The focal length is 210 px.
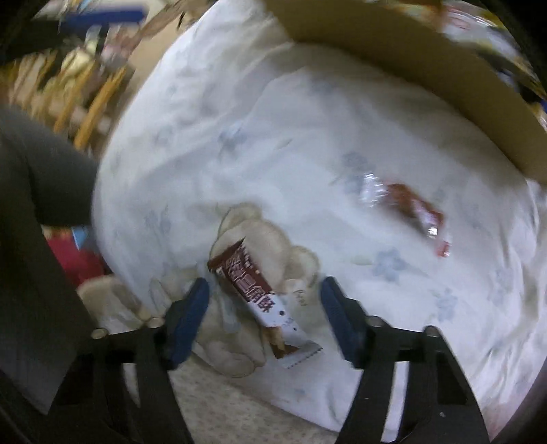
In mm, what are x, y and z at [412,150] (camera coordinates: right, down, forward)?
(105, -55, 116)

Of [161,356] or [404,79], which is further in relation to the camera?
[404,79]

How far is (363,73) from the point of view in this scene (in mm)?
126

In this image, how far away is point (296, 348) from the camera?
0.118 meters

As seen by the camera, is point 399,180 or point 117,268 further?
point 117,268

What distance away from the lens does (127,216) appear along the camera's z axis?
17.2 cm

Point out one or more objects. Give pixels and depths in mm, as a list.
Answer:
- brown-and-white snack bar (259, 301): 116 mm
- white quilt (291, 143): 139 mm

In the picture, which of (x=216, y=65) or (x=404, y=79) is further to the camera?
(x=216, y=65)

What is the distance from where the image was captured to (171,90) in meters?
0.180

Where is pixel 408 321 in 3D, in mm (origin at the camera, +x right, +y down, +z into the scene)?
(95, 63, 105)

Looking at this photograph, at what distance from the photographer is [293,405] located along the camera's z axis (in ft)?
0.400

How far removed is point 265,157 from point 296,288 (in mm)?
91

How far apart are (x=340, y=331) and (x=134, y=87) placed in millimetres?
1588

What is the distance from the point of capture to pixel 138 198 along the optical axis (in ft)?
0.553

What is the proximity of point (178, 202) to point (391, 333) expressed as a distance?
16.1cm

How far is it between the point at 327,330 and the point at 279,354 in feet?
0.118

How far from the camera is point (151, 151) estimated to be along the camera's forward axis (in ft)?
0.565

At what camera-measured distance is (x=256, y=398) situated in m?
0.130
